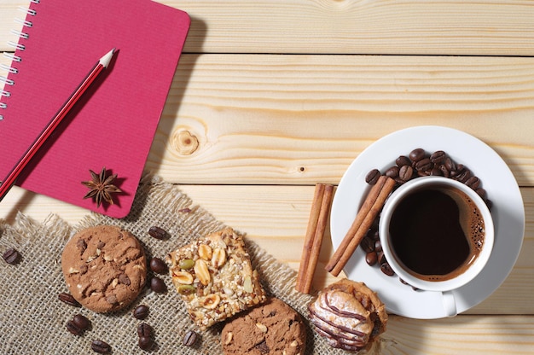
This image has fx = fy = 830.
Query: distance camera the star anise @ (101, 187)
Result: Roughly 62.5 cm
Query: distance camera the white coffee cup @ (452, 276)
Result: Roughly 59.3 cm
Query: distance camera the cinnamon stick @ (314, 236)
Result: Roughly 63.0 cm
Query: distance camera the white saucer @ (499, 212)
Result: Roughly 60.4 cm
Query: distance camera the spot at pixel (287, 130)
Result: Roughly 64.0 cm
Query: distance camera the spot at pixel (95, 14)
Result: Roughly 63.4 cm
